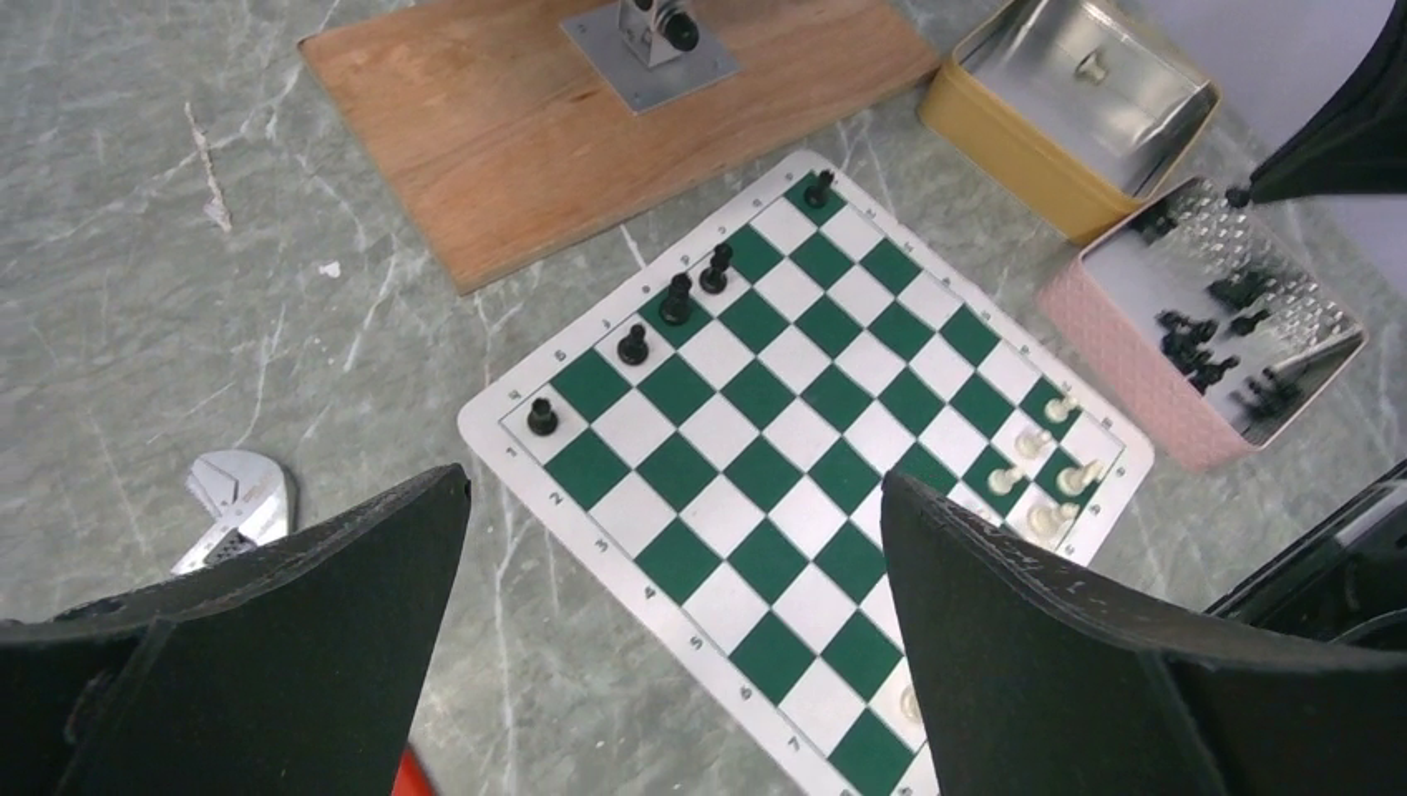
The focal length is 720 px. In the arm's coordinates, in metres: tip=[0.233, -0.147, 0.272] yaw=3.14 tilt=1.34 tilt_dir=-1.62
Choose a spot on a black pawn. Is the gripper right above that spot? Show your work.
Black pawn: pixel (540, 415)
Spot straight below the gripper: (589, 642)
Error right in the picture ≈ -0.038 m
Error up in the picture ≈ 0.116 m
Picture right, in the arm's axes = (cos(yaw), sin(yaw)) = (cos(3.14), sin(3.14)) = (-1.000, 0.002)
Picture up, in the arm's axes = (-sin(yaw), cos(yaw)) = (-0.002, -1.000)
Move = error right × picture right + error up × picture up = -0.038 × (-1.000, 0.002) + 0.116 × (-0.002, -1.000) = (0.038, -0.116) m
Target = tip + move = (0.233, -0.147) + (0.038, -0.116) = (0.271, -0.263) m
Length of the move = √(0.038² + (-0.116)²) = 0.122 m
Lined up (within 0.02 m)? 0.122 ≥ 0.02, so no
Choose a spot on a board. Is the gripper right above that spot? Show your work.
Board: pixel (847, 372)
Spot straight below the gripper: (589, 642)
Error right in the picture ≈ 0.154 m
Error up in the picture ≈ 0.174 m
Picture right, in the arm's axes = (cos(yaw), sin(yaw)) = (cos(3.14), sin(3.14)) = (-1.000, 0.002)
Picture up, in the arm's axes = (-sin(yaw), cos(yaw)) = (-0.002, -1.000)
Move = error right × picture right + error up × picture up = 0.154 × (-1.000, 0.002) + 0.174 × (-0.002, -1.000) = (-0.154, -0.174) m
Target = tip + move = (0.233, -0.147) + (-0.154, -0.174) = (0.079, -0.321) m
Length of the move = √((-0.154)² + (-0.174)²) = 0.232 m
Lined up (within 0.02 m)? 0.232 ≥ 0.02, so no
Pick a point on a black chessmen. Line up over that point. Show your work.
Black chessmen: pixel (676, 307)
Spot straight below the gripper: (589, 642)
Error right in the picture ≈ 0.038 m
Error up in the picture ≈ 0.200 m
Picture right, in the arm's axes = (cos(yaw), sin(yaw)) = (cos(3.14), sin(3.14)) = (-1.000, 0.002)
Picture up, in the arm's axes = (-sin(yaw), cos(yaw)) = (-0.002, -1.000)
Move = error right × picture right + error up × picture up = 0.038 × (-1.000, 0.002) + 0.200 × (-0.002, -1.000) = (-0.038, -0.200) m
Target = tip + move = (0.233, -0.147) + (-0.038, -0.200) = (0.195, -0.347) m
Length of the move = √((-0.038)² + (-0.200)²) = 0.204 m
Already lined up (within 0.02 m)? 0.204 ≥ 0.02, so no
